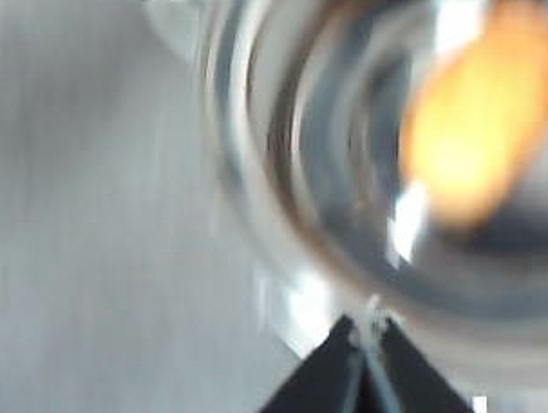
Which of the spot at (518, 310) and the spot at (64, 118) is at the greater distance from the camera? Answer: The spot at (64, 118) is the farther one.
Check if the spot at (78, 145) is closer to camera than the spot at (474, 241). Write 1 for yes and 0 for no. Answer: 0
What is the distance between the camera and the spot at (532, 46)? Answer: The spot at (532, 46) sits about 32.5 cm away.
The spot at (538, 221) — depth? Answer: Depth: 38.1 cm.
